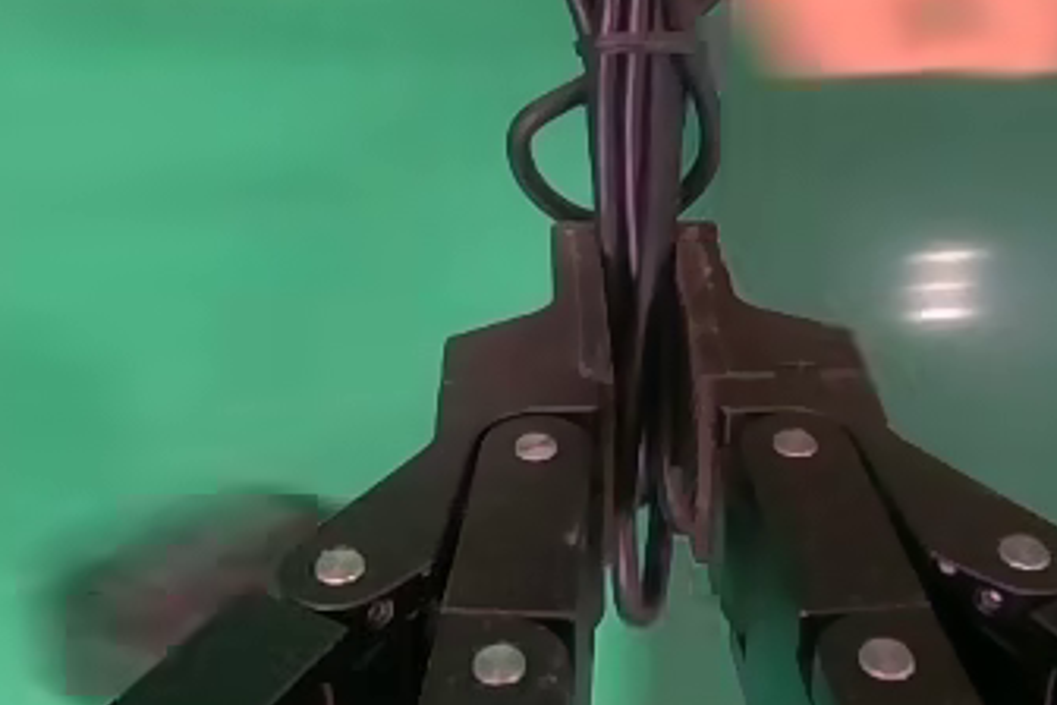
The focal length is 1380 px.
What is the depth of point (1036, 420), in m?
0.631
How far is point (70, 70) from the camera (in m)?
0.337
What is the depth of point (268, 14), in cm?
37.0
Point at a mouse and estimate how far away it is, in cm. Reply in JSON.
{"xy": [171, 574], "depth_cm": 36.2}
